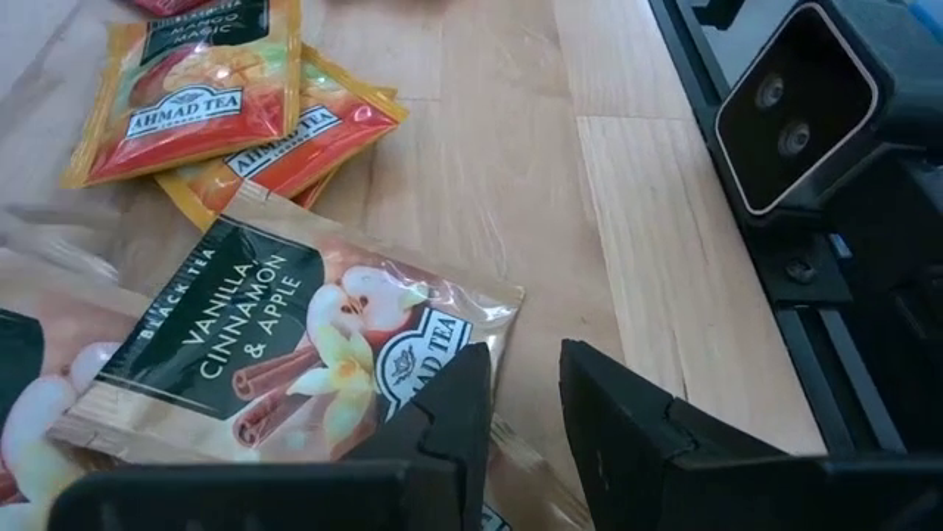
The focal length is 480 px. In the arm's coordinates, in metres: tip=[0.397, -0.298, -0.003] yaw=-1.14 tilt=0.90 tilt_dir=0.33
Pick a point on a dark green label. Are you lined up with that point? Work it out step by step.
Dark green label: pixel (221, 323)
Spot straight below the gripper: (520, 354)
Offset right in the image ≈ -0.061 m
Offset up in the image ≈ -0.002 m
Image right, in the arm's axes = (cos(yaw), sin(yaw)) = (cos(-1.14), sin(-1.14)) = (0.418, -0.909)
Image up, in the arm's axes = (-sin(yaw), cos(yaw)) = (0.909, 0.418)
Move = offset right × image right + offset up × image up = -0.061 × (0.418, -0.909) + (-0.002) × (0.909, 0.418) = (-0.027, 0.055) m
Goal = tip + move = (0.397, -0.298) + (-0.027, 0.055) = (0.370, -0.243) m
Distance to move = √((-0.027)² + 0.055²) = 0.061 m
Lined up (within 0.02 m)? 0.061 ≥ 0.02, so no
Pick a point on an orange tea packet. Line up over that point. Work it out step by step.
Orange tea packet: pixel (201, 185)
Spot straight below the gripper: (520, 354)
Offset right in the image ≈ -0.077 m
Offset up in the image ≈ 0.034 m
Image right, in the arm's axes = (cos(yaw), sin(yaw)) = (cos(-1.14), sin(-1.14)) = (0.418, -0.909)
Image up, in the arm's axes = (-sin(yaw), cos(yaw)) = (0.909, 0.418)
Move = offset right × image right + offset up × image up = -0.077 × (0.418, -0.909) + 0.034 × (0.909, 0.418) = (-0.001, 0.084) m
Goal = tip + move = (0.397, -0.298) + (-0.001, 0.084) = (0.396, -0.214) m
Distance to move = √((-0.001)² + 0.084²) = 0.084 m
Already lined up (within 0.02 m)? 0.084 ≥ 0.02, so no
